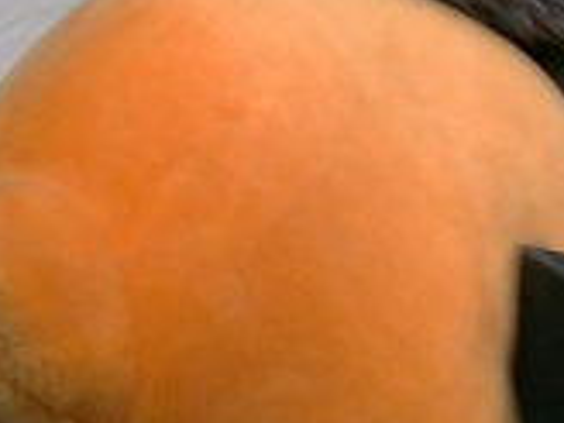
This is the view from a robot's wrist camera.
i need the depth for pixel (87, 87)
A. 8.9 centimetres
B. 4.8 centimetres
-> A. 8.9 centimetres
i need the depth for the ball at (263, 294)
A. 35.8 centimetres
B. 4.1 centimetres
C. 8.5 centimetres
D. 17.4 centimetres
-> C. 8.5 centimetres
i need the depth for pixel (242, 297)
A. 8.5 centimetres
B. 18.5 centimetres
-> A. 8.5 centimetres
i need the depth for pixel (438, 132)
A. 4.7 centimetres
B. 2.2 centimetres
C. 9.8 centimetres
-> C. 9.8 centimetres
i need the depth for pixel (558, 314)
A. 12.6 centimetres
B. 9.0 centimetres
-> B. 9.0 centimetres
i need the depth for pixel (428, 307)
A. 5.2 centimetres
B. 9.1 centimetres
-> B. 9.1 centimetres
